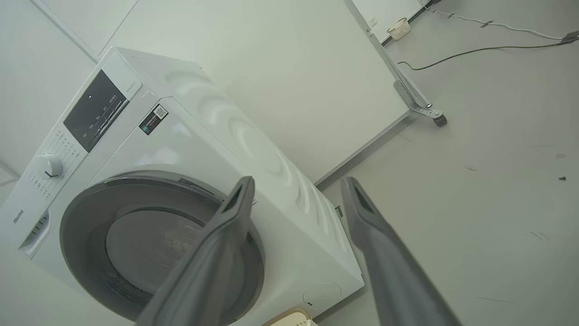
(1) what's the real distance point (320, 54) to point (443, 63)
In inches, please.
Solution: 37.0 in
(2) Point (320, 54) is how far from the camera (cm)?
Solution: 92.6 cm
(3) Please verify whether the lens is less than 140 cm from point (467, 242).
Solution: yes
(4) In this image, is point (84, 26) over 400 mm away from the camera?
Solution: yes
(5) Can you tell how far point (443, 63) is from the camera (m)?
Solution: 1.349 m
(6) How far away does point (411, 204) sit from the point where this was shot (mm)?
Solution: 765 mm
